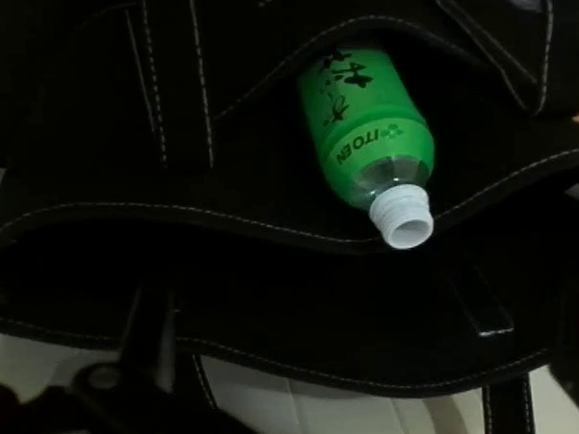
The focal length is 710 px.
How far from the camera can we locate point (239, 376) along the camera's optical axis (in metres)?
0.56

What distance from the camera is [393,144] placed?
395mm

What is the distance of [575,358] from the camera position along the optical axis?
0.507ft

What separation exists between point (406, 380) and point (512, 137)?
16.2cm

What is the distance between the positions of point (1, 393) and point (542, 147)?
0.35 meters

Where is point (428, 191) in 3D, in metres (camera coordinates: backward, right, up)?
(-0.417, 0.079, 0.014)

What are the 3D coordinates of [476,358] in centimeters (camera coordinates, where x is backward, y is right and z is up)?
(-46.8, 12.0, -9.2)

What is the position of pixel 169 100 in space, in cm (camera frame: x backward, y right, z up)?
(-37.0, -6.4, 6.1)

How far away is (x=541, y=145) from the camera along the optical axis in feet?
1.31

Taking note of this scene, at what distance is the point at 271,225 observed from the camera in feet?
1.24

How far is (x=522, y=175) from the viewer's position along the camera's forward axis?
0.40m

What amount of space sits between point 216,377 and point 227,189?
0.22 meters

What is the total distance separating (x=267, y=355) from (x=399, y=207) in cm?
12.2

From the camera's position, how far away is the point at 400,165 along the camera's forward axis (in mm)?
395

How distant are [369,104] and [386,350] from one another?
0.16m

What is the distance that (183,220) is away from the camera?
36.6cm

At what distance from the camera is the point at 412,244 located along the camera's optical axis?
1.257 feet

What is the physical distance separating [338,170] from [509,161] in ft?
0.30

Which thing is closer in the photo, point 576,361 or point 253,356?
point 576,361

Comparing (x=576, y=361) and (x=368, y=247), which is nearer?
(x=576, y=361)

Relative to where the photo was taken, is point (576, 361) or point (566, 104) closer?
point (576, 361)
